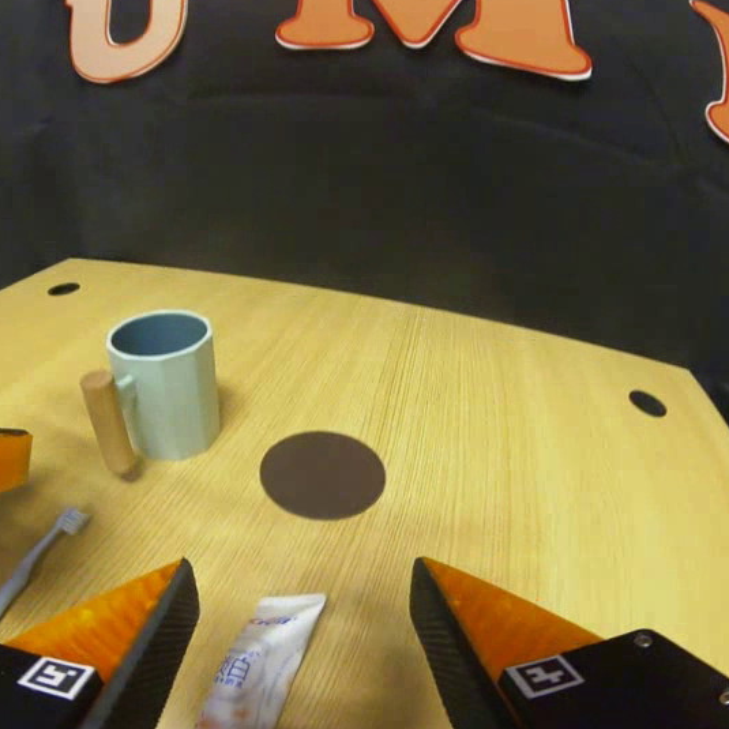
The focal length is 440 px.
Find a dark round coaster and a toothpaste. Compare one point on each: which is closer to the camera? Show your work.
Dark round coaster: at (323, 472), depth ≈ 33.2 cm
Toothpaste: at (262, 687), depth ≈ 17.0 cm
Compare the depths: 17.0 < 33.2
Closer: toothpaste
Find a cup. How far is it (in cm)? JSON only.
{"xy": [153, 394], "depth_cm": 28.7}
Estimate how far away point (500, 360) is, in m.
0.487
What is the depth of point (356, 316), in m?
0.572
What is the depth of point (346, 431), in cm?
37.6
